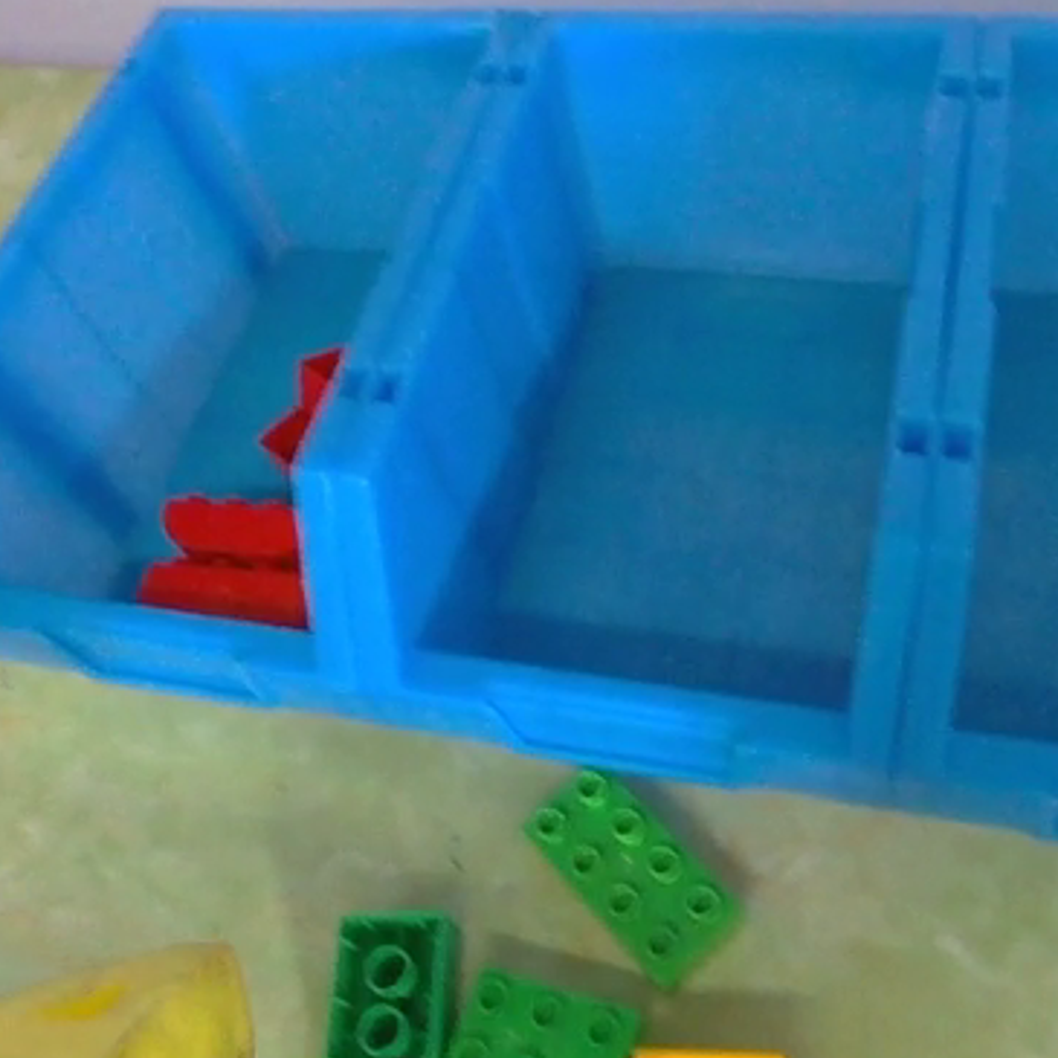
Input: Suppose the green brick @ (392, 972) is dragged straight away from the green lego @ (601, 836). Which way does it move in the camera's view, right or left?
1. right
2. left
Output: 2.
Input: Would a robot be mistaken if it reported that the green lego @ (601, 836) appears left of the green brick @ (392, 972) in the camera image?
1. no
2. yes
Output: 2.
